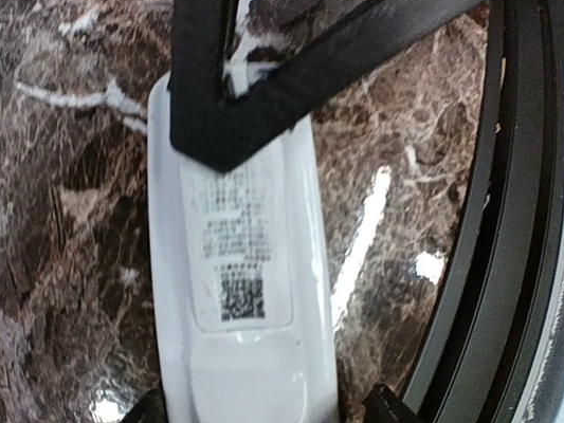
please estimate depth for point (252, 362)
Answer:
about 0.085 metres
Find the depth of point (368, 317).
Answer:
about 0.114 metres
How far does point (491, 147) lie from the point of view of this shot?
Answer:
about 0.135 metres
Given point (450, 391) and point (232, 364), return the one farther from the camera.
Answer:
point (450, 391)
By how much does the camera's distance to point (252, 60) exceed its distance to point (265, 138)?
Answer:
about 0.056 metres
